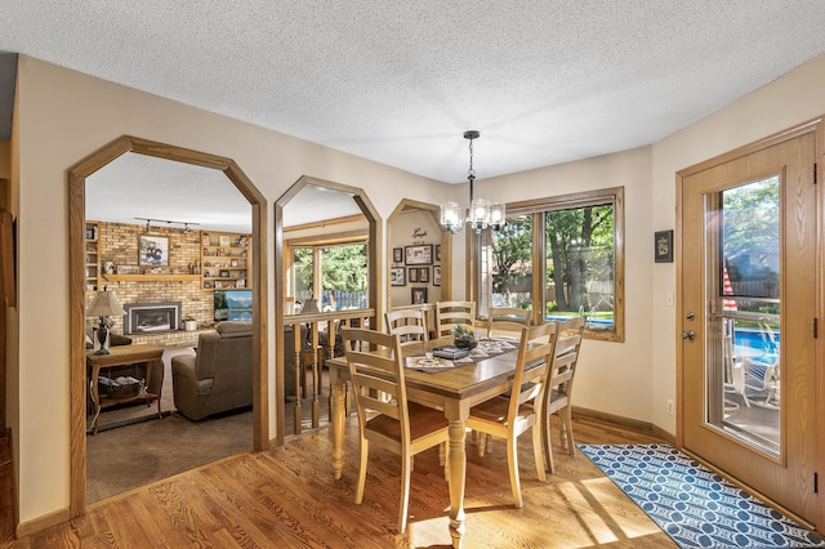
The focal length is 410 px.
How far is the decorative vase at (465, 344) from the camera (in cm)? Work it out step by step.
Opposite edges: (453, 342), (477, 345)
Real size ≈ 17.7 cm
Size in pixels = √((477 − 453)² + (345 − 342)²) = 24 px
Distance = focal length × real size / size in pixels = 410 × 17.7 / 24 = 302.4 cm
